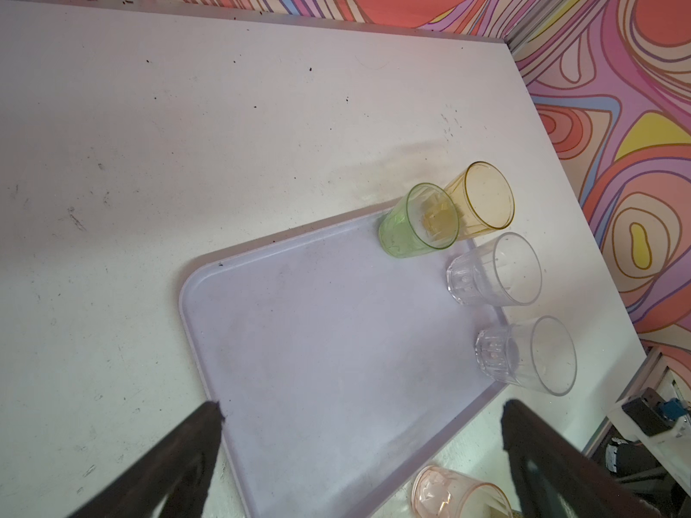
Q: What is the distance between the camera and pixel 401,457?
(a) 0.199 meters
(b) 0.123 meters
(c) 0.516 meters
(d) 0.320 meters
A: d
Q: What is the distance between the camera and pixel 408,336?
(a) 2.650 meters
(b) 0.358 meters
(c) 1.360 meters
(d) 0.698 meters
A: b
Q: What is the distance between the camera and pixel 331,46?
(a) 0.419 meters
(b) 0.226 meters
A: a
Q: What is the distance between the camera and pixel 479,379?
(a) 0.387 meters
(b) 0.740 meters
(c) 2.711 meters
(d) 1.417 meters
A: a
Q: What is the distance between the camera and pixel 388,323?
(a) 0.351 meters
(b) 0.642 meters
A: a
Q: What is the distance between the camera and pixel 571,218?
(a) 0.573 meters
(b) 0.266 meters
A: a
